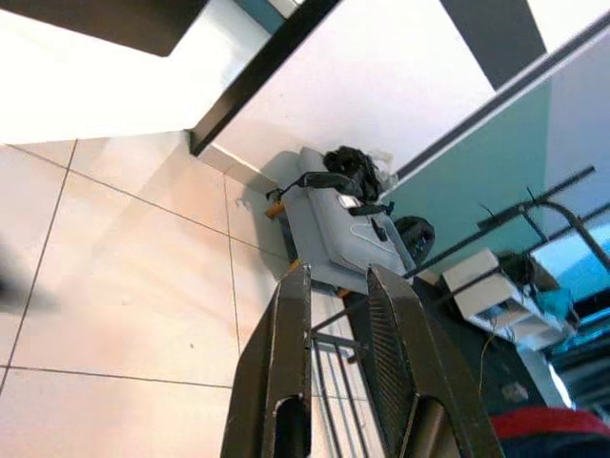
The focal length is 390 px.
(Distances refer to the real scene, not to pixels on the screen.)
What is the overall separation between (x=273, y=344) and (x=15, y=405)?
0.851m

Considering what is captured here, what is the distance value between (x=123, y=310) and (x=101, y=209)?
0.932 ft

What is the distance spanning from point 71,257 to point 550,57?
1.614 meters

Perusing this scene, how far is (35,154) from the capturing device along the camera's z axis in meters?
0.947

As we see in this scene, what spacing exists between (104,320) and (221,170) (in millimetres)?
766

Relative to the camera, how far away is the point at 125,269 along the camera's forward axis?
953mm

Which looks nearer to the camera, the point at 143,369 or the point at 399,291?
the point at 399,291

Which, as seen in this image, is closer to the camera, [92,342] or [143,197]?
[92,342]

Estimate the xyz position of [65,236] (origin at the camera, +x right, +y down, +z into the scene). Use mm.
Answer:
(-564, 32, 891)

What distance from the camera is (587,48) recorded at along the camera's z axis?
1332mm

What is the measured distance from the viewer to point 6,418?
66.3 centimetres

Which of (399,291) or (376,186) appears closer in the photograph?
(399,291)

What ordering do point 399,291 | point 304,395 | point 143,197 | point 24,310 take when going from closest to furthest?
point 304,395 → point 399,291 → point 24,310 → point 143,197

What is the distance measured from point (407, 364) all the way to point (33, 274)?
0.950 meters

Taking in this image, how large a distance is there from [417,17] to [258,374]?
131.2 centimetres

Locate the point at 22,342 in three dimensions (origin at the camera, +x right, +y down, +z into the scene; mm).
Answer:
(-549, 231, 735)

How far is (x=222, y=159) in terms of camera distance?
144.1cm

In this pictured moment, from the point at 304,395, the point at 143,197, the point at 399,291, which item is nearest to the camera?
the point at 304,395

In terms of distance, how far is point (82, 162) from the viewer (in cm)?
103.3

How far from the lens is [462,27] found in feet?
3.924

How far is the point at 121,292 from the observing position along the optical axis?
914 mm

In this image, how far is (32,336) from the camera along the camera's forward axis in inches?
29.57

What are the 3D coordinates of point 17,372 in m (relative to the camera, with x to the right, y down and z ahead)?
(-0.537, 0.279, 0.707)
